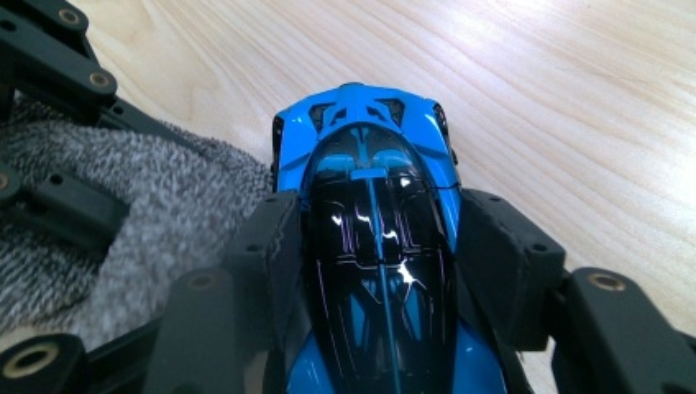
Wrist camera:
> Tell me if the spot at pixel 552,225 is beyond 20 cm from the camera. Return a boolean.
false
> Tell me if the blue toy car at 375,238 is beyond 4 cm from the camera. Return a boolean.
true
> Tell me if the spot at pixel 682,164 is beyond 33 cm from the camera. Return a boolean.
false
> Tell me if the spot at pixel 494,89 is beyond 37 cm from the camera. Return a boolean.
false
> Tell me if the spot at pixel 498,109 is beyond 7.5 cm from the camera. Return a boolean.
true
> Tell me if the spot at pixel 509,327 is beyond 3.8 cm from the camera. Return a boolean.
true
